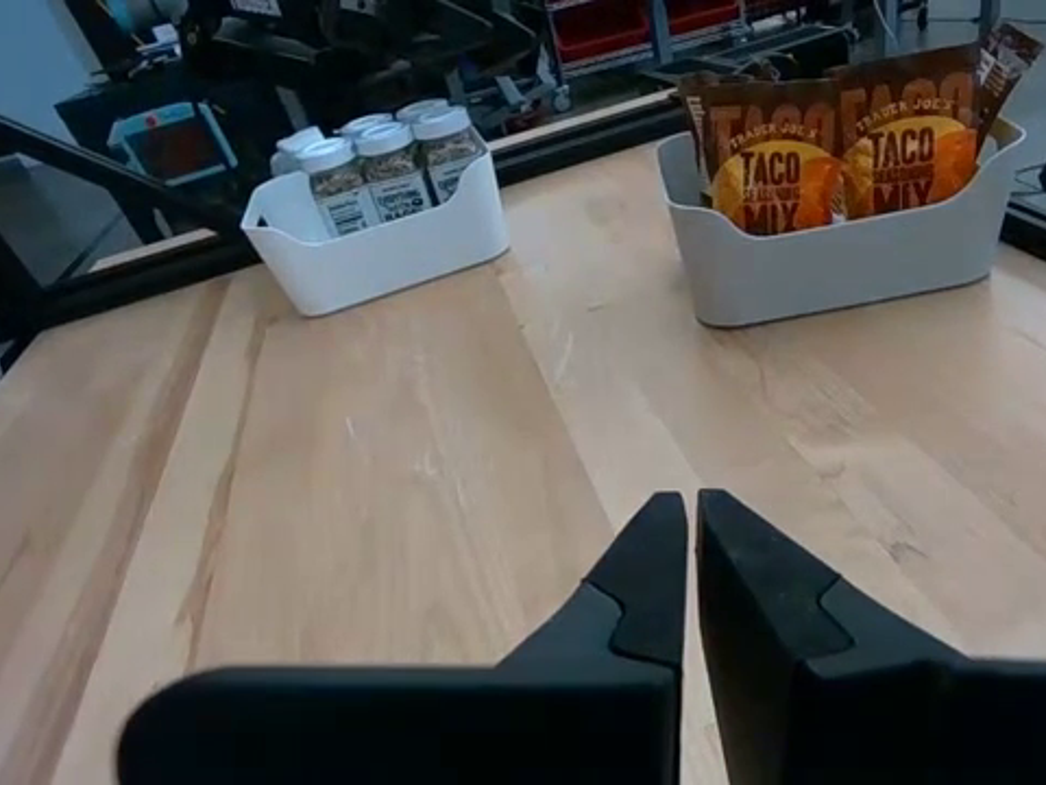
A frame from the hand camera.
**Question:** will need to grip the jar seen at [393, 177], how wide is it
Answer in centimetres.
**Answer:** Approximately 4.2 centimetres.

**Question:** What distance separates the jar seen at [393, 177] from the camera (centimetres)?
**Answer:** Approximately 55.0 centimetres.

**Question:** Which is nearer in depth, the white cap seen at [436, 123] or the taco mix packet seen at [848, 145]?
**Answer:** The taco mix packet.

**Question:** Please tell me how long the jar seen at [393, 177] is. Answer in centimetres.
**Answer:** Approximately 6.7 centimetres.

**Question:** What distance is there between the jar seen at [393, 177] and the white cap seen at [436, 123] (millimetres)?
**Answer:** Approximately 54 millimetres.

